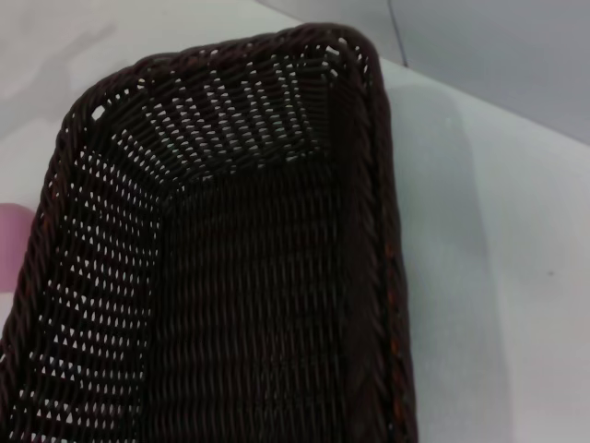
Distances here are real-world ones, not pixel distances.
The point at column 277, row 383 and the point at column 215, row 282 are 8.4 cm apart.
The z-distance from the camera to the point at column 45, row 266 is 31.8 cm.
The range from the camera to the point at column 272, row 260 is 37.5 cm.
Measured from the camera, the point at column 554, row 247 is 32.2 cm away.
